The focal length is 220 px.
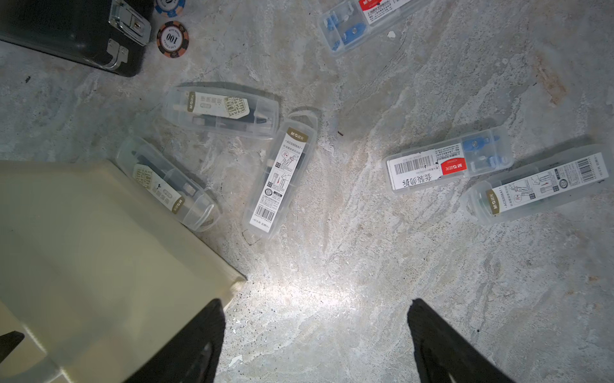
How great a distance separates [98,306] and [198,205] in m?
0.122

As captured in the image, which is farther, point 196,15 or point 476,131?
point 196,15

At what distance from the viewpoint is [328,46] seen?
0.252 metres

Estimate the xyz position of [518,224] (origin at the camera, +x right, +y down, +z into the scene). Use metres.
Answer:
(0.234, 0.037, 0.242)

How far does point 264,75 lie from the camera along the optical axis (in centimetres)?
26.0

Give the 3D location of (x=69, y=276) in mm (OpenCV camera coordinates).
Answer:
(-168, 56, 150)

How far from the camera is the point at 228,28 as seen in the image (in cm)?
26.1

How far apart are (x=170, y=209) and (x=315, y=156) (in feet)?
0.592

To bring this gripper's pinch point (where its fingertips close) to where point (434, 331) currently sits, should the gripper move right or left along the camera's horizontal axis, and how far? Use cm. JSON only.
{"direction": "right", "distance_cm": 4.4}

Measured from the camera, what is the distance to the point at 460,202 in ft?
0.791

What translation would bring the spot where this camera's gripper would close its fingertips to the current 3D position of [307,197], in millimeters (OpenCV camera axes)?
(-4, -42, 164)

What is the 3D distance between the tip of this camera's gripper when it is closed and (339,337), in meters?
0.204

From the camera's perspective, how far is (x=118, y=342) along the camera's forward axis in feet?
0.476

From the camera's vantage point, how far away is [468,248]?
9.68 inches

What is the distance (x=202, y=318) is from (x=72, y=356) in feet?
0.382

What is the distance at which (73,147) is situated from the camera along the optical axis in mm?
282

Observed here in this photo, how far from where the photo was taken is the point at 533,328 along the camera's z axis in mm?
242

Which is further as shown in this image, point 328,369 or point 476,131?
point 328,369

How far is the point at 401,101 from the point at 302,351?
303 millimetres

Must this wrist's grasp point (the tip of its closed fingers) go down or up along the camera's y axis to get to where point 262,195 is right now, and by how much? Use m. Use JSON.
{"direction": "up", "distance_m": 0.045}

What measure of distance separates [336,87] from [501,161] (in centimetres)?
19.2

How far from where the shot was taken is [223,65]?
263 mm

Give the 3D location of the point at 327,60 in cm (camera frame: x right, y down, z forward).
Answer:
(1.9, -14.1, 25.3)

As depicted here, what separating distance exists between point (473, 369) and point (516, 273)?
0.863 ft
